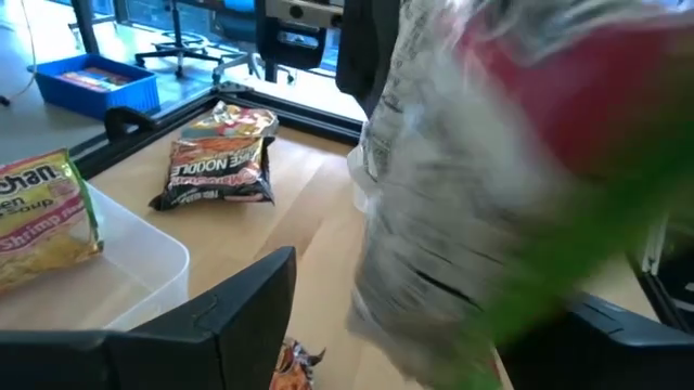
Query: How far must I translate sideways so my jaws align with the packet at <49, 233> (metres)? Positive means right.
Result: -0.262
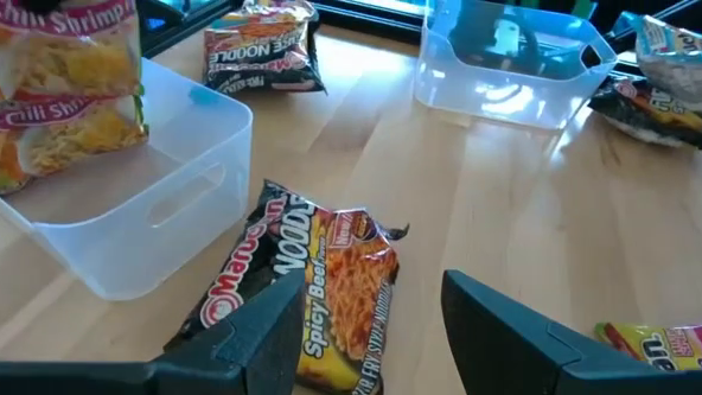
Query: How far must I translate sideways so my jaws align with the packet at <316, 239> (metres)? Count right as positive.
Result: -0.023
